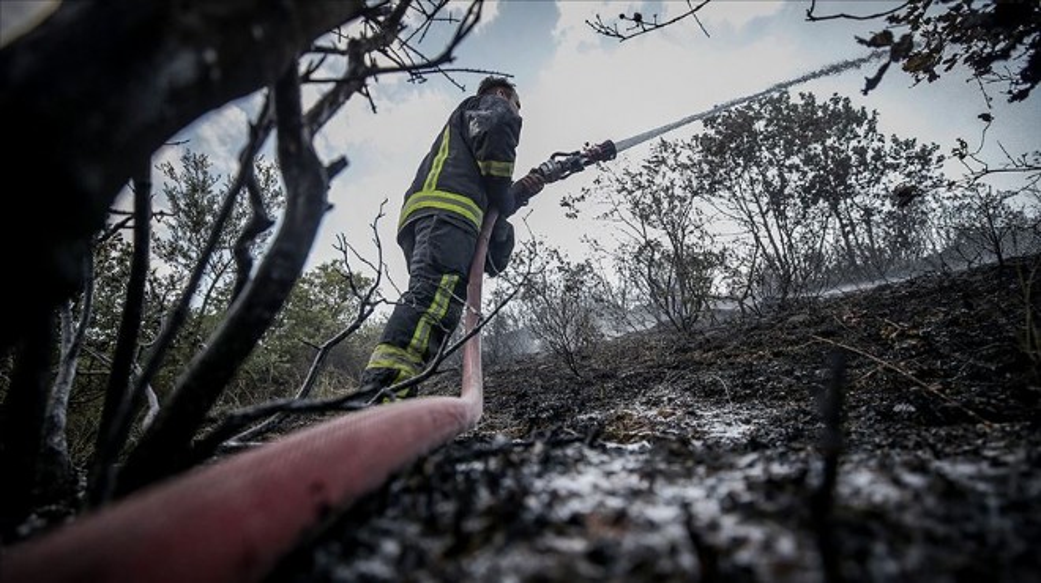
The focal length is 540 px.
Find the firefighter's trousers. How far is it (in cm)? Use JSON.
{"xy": [425, 300], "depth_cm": 238.9}
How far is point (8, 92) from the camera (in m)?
0.873
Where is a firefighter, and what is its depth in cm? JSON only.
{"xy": [450, 229], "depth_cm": 257.6}
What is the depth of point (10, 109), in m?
0.869
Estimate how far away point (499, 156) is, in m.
2.714
